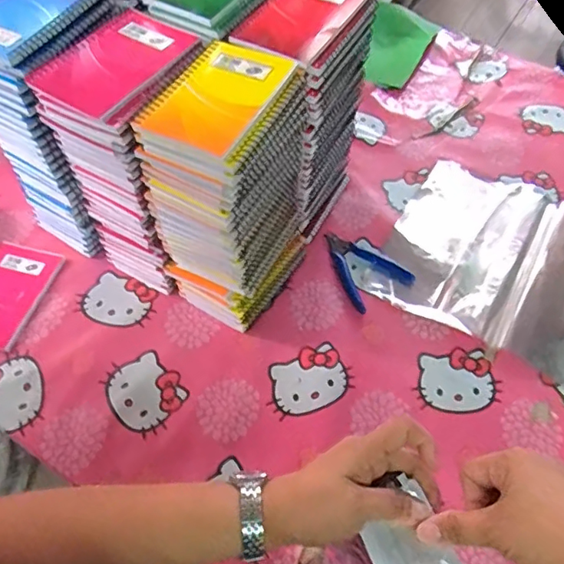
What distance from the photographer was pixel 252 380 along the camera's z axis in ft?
1.87

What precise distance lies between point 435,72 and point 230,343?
23.22 inches

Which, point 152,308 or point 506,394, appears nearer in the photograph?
point 506,394

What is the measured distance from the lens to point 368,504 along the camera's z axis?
0.36m

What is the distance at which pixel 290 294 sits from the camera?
2.078 feet

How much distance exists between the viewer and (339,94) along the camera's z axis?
0.55m

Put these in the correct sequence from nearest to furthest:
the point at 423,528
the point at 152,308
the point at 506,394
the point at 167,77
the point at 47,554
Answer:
the point at 47,554 → the point at 423,528 → the point at 167,77 → the point at 506,394 → the point at 152,308

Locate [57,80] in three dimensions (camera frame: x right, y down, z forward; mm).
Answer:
(-189, -170, 451)

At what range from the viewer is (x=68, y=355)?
58.4 cm

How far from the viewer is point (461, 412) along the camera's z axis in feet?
1.82

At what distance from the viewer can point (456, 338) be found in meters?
0.60

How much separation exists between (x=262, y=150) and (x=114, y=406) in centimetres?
30.4

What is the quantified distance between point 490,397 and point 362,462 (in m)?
0.25

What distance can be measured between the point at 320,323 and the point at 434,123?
1.281 ft

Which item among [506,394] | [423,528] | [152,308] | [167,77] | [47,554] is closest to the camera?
[47,554]

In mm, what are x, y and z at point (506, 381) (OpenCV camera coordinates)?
(241, 107, 573)

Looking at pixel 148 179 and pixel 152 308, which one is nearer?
pixel 148 179

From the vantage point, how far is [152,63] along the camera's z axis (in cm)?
47.2

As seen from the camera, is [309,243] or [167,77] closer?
[167,77]

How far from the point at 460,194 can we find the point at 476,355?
0.771 ft

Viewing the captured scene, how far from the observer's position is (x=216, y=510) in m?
0.36

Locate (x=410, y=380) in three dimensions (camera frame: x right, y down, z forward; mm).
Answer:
(137, 105, 574)
